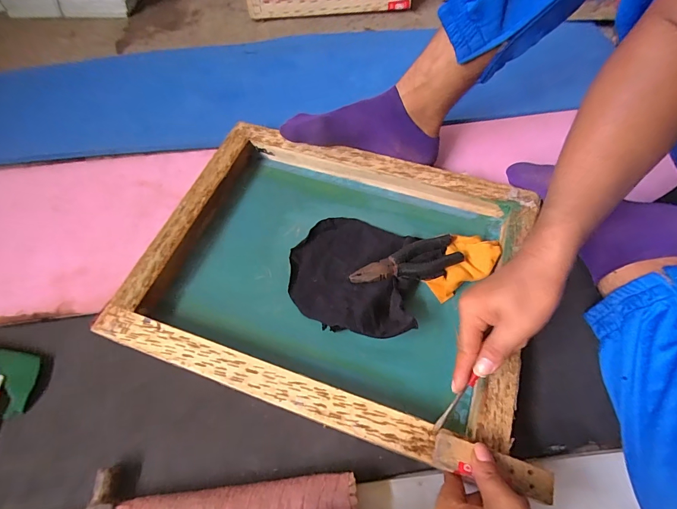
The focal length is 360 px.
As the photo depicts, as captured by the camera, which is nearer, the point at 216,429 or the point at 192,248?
the point at 216,429

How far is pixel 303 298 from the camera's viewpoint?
45.9 cm

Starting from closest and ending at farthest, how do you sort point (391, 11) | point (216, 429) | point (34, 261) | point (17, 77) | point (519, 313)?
point (519, 313) < point (216, 429) < point (34, 261) < point (17, 77) < point (391, 11)

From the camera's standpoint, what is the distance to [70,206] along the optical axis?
52.6cm

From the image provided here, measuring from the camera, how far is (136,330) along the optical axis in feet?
1.356

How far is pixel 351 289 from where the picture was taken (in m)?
0.459

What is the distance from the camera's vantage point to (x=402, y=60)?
2.325 ft

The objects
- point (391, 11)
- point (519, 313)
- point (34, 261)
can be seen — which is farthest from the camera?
point (391, 11)

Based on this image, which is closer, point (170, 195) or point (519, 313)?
point (519, 313)

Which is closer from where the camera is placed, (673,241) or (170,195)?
(673,241)

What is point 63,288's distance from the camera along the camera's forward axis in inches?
18.58

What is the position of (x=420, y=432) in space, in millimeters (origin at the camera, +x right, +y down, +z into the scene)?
(82, 180, 360)

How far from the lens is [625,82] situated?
310 millimetres

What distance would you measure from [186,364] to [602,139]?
469mm

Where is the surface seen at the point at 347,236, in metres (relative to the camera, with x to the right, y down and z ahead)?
(0.013, -0.025, 0.508)

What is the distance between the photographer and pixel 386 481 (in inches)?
14.54

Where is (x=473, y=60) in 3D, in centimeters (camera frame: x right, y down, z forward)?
(17.1, -24.6, 45.4)

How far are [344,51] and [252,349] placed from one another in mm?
593

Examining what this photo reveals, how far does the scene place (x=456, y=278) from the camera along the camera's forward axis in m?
0.462

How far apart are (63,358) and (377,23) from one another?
2.788ft

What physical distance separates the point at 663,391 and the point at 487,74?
0.411 meters

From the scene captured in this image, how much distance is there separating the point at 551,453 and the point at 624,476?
2.78 inches

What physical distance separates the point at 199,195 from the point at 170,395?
26.1cm
